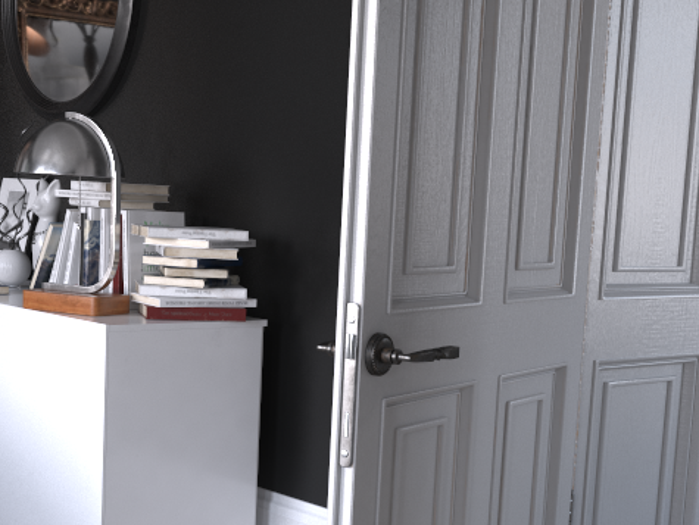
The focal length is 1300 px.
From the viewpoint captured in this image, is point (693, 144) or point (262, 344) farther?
point (262, 344)

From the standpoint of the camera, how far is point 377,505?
7.93 feet

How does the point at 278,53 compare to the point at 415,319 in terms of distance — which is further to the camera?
the point at 278,53

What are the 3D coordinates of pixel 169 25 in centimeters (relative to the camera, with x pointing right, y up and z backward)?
(-61, 80, -453)

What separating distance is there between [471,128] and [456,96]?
90 millimetres

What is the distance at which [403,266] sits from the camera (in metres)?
2.48

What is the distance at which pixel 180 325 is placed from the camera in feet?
12.4

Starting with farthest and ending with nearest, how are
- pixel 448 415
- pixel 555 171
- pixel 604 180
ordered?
pixel 604 180 > pixel 555 171 > pixel 448 415

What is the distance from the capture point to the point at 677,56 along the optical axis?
352 cm

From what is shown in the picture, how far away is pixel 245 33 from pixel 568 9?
1469 millimetres

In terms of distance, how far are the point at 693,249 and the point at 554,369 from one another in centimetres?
77

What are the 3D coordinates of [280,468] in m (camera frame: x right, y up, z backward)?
(-0.22, -0.65, -4.09)

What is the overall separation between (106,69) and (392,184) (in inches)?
102

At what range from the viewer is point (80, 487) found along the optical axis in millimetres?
3731

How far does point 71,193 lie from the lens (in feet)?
14.1

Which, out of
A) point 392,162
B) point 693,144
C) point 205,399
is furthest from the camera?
point 205,399

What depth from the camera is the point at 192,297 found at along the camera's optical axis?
3.90 m

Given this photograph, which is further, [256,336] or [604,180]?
[256,336]

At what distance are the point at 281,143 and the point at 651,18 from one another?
3.99ft

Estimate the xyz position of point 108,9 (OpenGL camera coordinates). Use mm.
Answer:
(-853, 890, -4753)

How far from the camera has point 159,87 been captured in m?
4.58

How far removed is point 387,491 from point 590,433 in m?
0.99

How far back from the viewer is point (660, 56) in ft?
11.4
